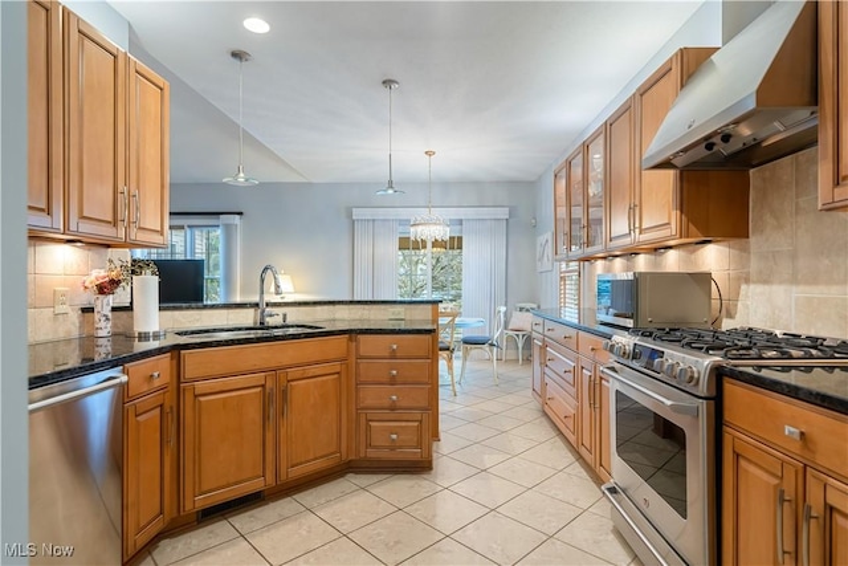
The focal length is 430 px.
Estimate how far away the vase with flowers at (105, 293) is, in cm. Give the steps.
Opposite edges: (111, 259), (93, 334)
True span ~ 37.4 cm
Span in pixels = sqrt((111 - 93)**2 + (334 - 259)**2) = 77 px
Depth = focal length * true span / span in pixels = 430 * 37.4 / 77 = 208.9 cm
